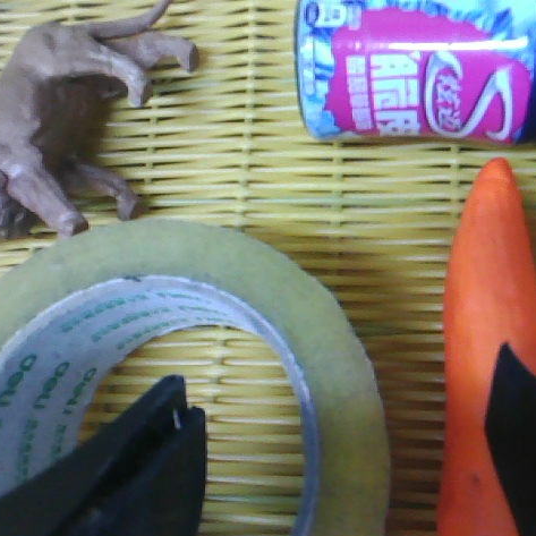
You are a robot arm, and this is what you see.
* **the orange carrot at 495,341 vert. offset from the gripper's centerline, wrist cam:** Up by 0.2cm.
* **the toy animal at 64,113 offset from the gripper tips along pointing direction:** 8.4cm.
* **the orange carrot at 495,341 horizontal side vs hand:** Right.
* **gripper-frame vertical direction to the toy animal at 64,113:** Up.
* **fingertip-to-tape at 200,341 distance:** 7.8cm.
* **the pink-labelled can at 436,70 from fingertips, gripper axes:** Right by 2.4cm, then up by 6.5cm, then forward by 5.5cm.
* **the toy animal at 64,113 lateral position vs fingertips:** Left by 8.8cm.
